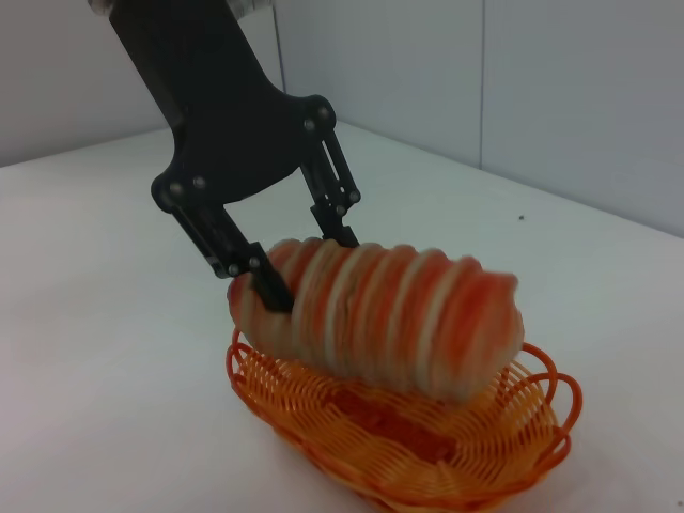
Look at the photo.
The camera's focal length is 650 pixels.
When you look at this photo, can you tell me which of the two, point [353, 359] or point [82, 364], is positioned farther away from the camera that took it?
a: point [353, 359]
b: point [82, 364]
=> b
Point [423, 415] vs point [461, 227]: is the first one farther from the camera?
a: Yes
b: No
=> b
In terms of distance to the camera, which is greater: point [32, 436] or point [87, 288]?
a: point [87, 288]
b: point [32, 436]
=> a
Estimate depth: point [129, 479].
a: 139 centimeters
b: 32 centimeters
c: 66 centimeters
=> b
Roughly how far is point [87, 288] from point [129, 479] in the actual scene?
a: 22 centimeters
b: 66 centimeters
c: 38 centimeters
d: 114 centimeters
=> a
need distance point [82, 364] to point [461, 227]
a: 55 centimeters
b: 31 centimeters
=> b
